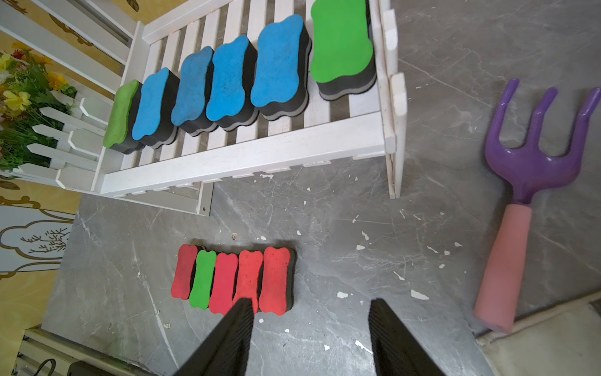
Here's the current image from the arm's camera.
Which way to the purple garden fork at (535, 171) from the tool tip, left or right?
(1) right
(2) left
1
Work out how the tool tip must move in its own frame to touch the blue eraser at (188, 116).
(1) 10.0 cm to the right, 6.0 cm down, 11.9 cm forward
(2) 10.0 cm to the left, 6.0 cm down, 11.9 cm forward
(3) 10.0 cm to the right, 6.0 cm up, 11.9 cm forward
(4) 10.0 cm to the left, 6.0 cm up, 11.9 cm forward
4
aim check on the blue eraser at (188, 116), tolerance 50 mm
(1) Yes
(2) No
2
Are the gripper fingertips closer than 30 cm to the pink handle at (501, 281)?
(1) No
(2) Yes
2
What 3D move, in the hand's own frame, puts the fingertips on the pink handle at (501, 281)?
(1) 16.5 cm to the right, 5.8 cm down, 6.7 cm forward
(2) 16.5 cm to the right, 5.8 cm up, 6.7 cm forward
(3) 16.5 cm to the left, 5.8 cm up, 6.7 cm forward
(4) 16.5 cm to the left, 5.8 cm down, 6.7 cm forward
1
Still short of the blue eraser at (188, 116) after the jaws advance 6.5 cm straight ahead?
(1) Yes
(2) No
1
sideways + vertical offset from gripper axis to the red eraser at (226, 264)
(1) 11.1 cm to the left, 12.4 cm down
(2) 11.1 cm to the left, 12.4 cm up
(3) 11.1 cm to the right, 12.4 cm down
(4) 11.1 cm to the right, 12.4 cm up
1
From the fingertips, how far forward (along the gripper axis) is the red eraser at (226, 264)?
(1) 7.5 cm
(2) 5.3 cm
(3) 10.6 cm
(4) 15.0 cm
4
